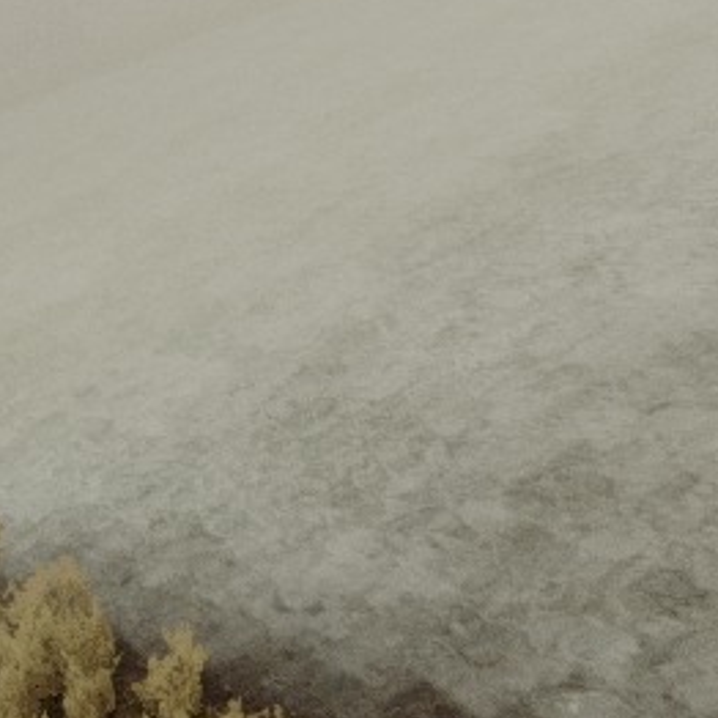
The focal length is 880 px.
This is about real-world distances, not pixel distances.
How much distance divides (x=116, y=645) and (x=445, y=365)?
11.7ft

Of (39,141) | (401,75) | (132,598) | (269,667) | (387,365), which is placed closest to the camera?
(269,667)

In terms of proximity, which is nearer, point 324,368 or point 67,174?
point 324,368

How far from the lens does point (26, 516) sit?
7452 mm

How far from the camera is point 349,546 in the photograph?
6.18m

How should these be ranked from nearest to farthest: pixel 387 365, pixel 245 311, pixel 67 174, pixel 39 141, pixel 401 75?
pixel 387 365 → pixel 245 311 → pixel 401 75 → pixel 67 174 → pixel 39 141

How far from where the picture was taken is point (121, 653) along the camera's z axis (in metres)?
5.26

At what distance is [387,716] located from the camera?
16.1 feet

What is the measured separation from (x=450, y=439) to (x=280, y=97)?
1757cm

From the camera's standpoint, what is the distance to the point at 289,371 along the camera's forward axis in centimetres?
854

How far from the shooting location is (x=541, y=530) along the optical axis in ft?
19.4

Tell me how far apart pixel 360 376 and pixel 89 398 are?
313 centimetres

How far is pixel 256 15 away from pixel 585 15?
89.1 ft

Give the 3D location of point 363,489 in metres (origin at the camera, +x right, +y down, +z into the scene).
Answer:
(-0.03, 0.89, 6.68)

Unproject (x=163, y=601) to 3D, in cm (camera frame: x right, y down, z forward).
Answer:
(-134, 158, 605)

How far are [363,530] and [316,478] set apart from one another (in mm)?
763

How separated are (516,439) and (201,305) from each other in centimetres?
515

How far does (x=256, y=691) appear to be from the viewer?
521cm

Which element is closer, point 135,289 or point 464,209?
point 464,209

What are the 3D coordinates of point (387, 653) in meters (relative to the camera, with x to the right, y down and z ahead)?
(0.09, 1.56, 5.32)

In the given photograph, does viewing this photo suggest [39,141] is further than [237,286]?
Yes
